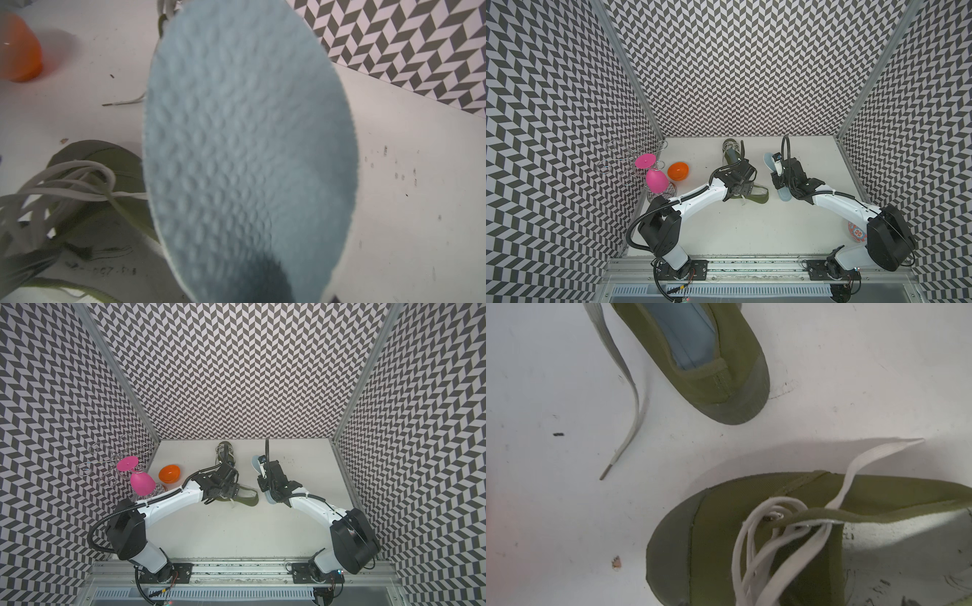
Q: Is pixel (967,343) nearer than 12 centimeters to the camera or not?
A: No
Q: What's the depth to the shoe at (723,532) (centimetres)? Roughly is fine.
A: Approximately 16 centimeters
Q: How far from the camera would you say the desk at (527,369) is (centimetres)? Roughly is fine.
A: Approximately 30 centimeters
Q: What's the camera's distance to pixel (855,316) (centimetres)? Roughly is fine.
A: Approximately 21 centimeters
Q: How distant is the shoe at (723,532) from the desk at (527,369) (centimetres)? Roughly is fine.
A: Approximately 28 centimeters
Q: What depth does the camera see pixel (493,376) at (centimetres)? Roughly is fine.
A: Approximately 31 centimeters
Q: what's the real distance pixel (493,376) to pixel (855,316)
(in centimetres) Roughly is fine.
A: Approximately 37 centimeters
Q: For this image, is the camera closer to pixel (655,460) or not, when compared with pixel (488,546)?
A: Yes
